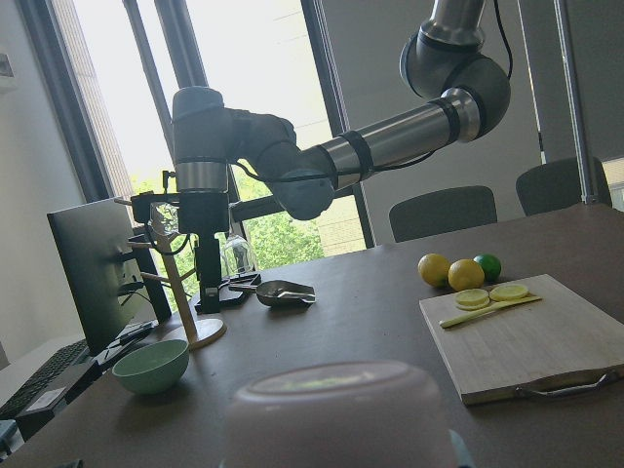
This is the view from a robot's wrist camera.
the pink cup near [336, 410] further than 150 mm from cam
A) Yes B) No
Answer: B
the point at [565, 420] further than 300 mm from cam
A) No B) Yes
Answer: B
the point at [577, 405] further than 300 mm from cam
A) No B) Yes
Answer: B
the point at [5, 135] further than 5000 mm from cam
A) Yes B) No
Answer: B
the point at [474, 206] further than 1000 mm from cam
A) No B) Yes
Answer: B
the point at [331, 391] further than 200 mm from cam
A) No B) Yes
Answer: A
